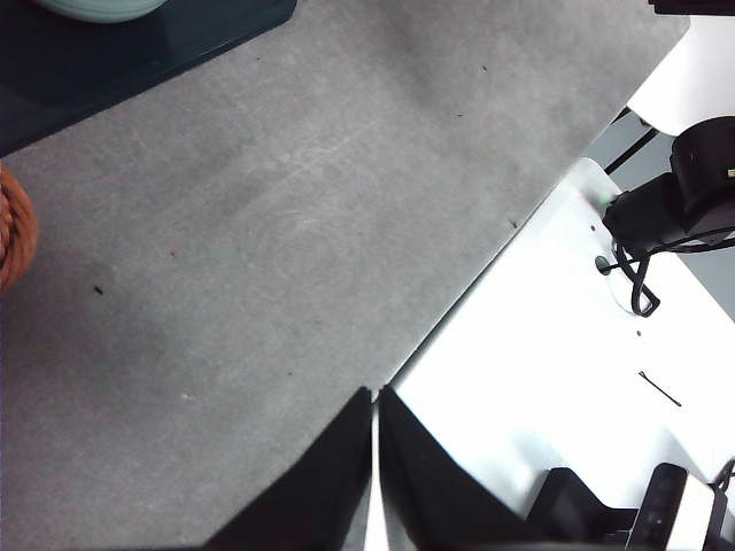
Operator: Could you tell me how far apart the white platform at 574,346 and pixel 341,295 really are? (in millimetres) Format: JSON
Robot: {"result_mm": 214}
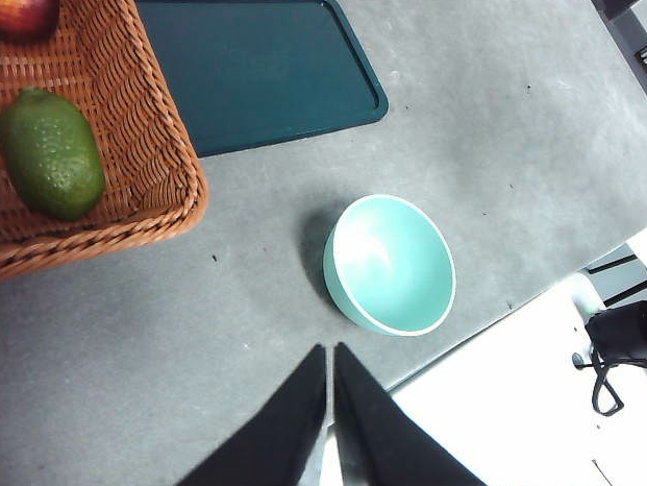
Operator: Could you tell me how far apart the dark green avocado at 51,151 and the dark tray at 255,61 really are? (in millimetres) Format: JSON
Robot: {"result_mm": 238}
